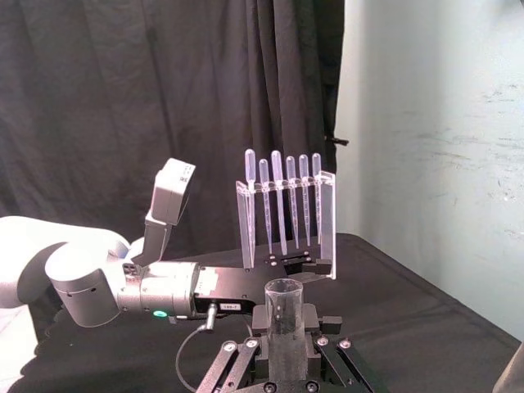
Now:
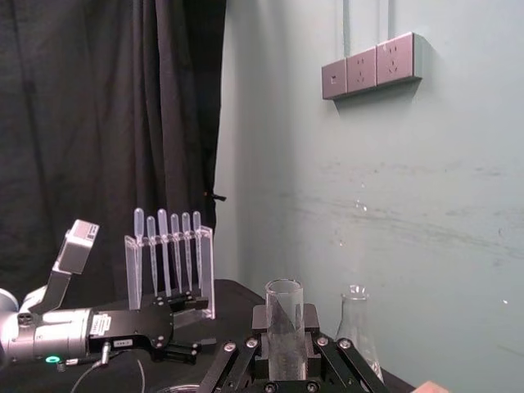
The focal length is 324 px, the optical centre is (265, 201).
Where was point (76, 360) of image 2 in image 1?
[185, 316]
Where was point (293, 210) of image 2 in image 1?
[435, 154]
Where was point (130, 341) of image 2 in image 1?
[238, 306]
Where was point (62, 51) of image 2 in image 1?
out of view
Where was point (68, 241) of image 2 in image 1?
[157, 186]
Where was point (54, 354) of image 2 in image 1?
[161, 309]
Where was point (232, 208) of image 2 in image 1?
[356, 152]
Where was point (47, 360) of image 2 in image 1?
[154, 314]
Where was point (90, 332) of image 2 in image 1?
[195, 290]
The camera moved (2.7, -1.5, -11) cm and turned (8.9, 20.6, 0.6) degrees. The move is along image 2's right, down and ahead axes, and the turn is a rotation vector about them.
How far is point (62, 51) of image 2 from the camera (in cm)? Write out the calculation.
In image 1: out of view, so can't triangulate
Estimated depth: about 104.2 cm
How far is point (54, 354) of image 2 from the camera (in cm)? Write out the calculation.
In image 1: (161, 309)
Lens distortion: small
Without the rotation = (161, 309) rotated by (-8.9, -20.6, -0.6) degrees = (-6, 404)
Shift in x = -6 - 54 = -60 px
Pixels from centre = -6 - 265 = -271 px
Depth = (focal length * move right - pixels from centre * move ahead) / shift = (324 * 2.7 - (-271) * (-11)) / (-60) = (874.8 - 2981) / (-60) = -2106.2 / (-60) = 35.1 cm
